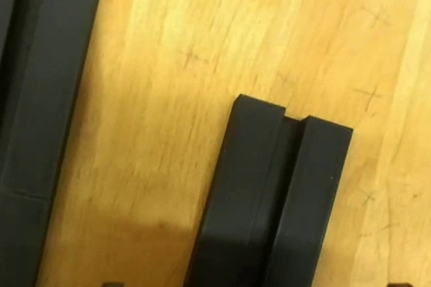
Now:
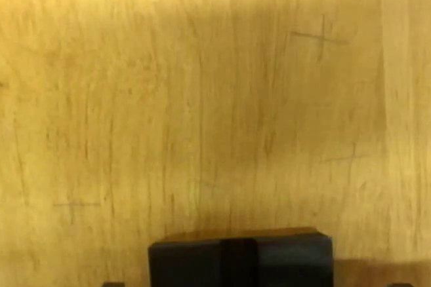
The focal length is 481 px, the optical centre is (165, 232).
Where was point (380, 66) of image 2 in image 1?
[404, 47]
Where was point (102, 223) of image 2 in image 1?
[204, 75]
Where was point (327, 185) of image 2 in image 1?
[353, 106]
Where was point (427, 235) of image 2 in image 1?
[401, 160]
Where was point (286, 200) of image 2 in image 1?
[326, 106]
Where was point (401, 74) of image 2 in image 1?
[414, 56]
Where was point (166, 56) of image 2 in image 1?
out of view
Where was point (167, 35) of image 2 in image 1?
out of view
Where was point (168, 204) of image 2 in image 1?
[252, 80]
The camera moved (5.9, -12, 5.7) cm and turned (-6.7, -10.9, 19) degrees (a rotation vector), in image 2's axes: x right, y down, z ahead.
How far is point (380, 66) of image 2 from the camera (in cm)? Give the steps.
Same point in image 1: (404, 47)
Lens distortion: small
With the camera's turn undone = (404, 47) rotated by (6.7, 10.9, -19) degrees = (450, -146)
Shift in y = -146 − 66 = -212 px
Pixels from centre = -146 − 232 = -378 px
Depth = (focal length × move down − pixels from centre × move ahead) / shift = (481 × (-12) − (-378) × 5.7) / (-212) = (-5772 − (-2154.6)) / (-212) = -3617.4 / (-212) = 17.1 cm
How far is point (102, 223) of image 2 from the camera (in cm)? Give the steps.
Same point in image 1: (204, 75)
Lens distortion: small
With the camera's turn undone = (204, 75) rotated by (6.7, 10.9, -19) degrees = (233, -14)
Shift in y = -14 − 223 = -237 px
Pixels from centre = -14 − 232 = -246 px
Depth = (focal length × move down − pixels from centre × move ahead) / shift = (481 × (-12) − (-246) × 5.7) / (-237) = (-5772 − (-1402.2)) / (-237) = -4369.8 / (-237) = 18.4 cm
